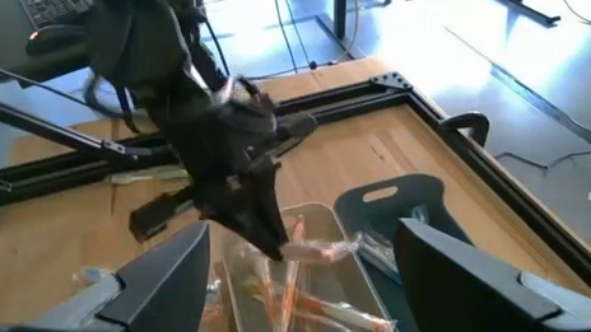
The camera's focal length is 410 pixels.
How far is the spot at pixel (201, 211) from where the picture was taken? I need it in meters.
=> From the viewpoint of this photo, the spot at pixel (201, 211) is 0.327 m away.
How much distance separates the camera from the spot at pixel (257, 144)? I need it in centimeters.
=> The z-distance from the camera to the spot at pixel (257, 144) is 32.4 cm.
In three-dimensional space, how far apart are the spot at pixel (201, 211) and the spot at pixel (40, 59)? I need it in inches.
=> From the spot at pixel (201, 211) to the spot at pixel (40, 59) it is 29.3 in.
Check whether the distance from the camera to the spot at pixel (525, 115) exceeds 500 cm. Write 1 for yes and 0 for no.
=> 0
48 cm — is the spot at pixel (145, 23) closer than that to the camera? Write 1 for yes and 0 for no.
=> 1
